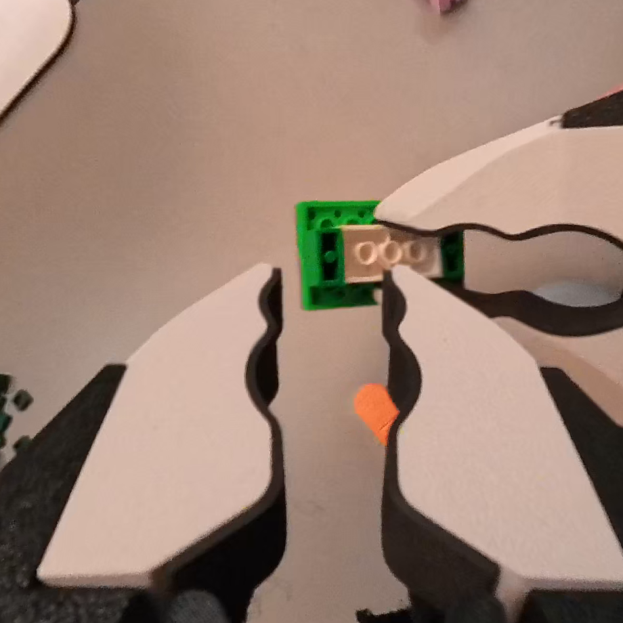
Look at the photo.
which farther pixel 192,7 or pixel 607,475: pixel 192,7
nearer the camera, pixel 43,57 or pixel 294,258: pixel 294,258
pixel 284,370 camera distance: 242 mm
